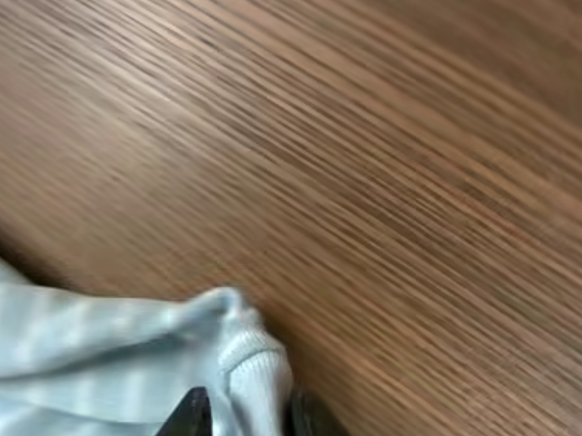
Query: what depth is the spot at 142,352 at
A. 9.8 inches
B. 4.7 inches
Result: B.
Query: How far does the spot at 488,393 lie from the point of view of this shot?
A. 13.1 inches
B. 7.5 inches
C. 4.3 inches
D. 22.7 inches
Result: C.
Query: In three-dimensional space, how far apart are the spot at 284,0 and the spot at 272,168?
A. 1.0 inches
B. 1.6 inches
Result: B.
Query: What's the camera's distance to the spot at 273,118?
A. 4.7 inches
B. 7.9 inches
C. 22.4 inches
D. 13.3 inches
Result: A.
Query: Quick one: depth of the spot at 272,168?
A. 4.7 inches
B. 19.0 inches
C. 9.4 inches
Result: A.
